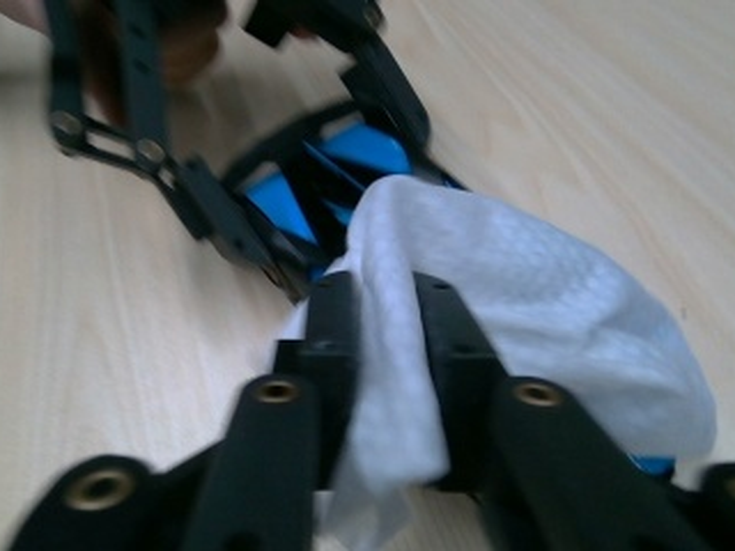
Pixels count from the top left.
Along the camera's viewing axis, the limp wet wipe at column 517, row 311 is 0.11 meters out.
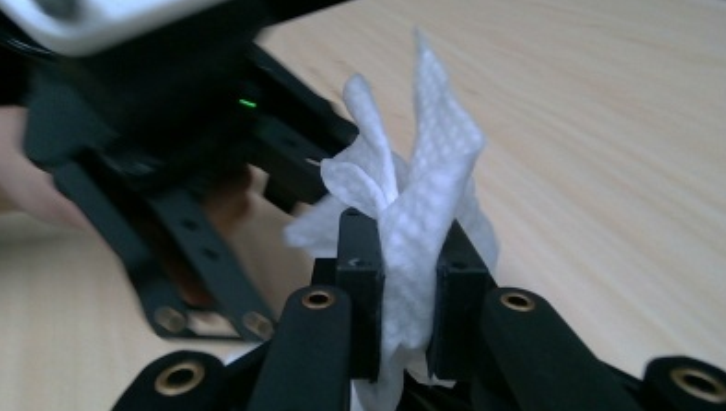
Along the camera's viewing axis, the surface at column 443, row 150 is 0.10 meters out.
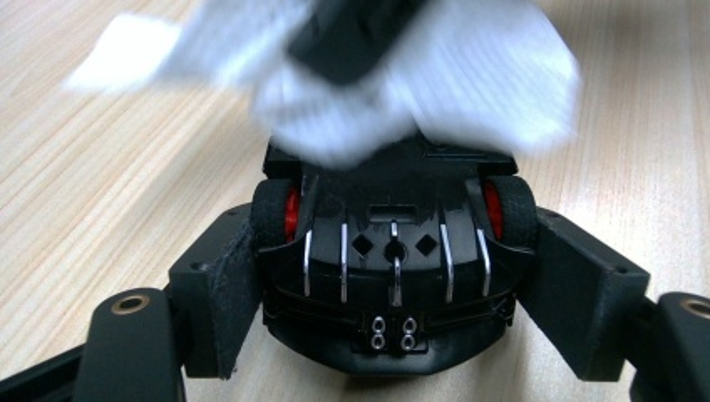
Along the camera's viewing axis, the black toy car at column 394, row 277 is 0.07 meters out.
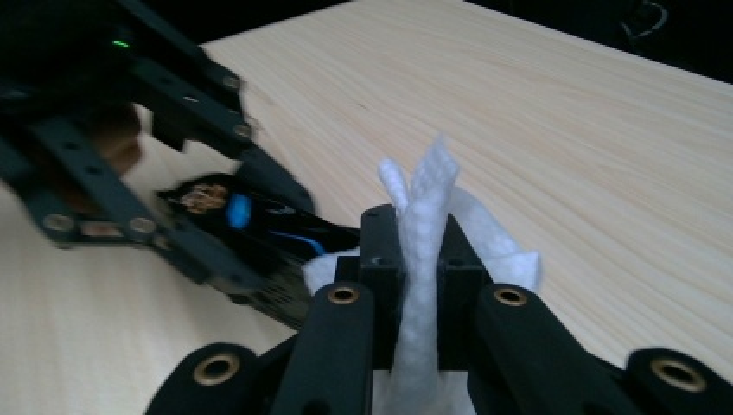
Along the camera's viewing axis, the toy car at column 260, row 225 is 0.14 meters out.
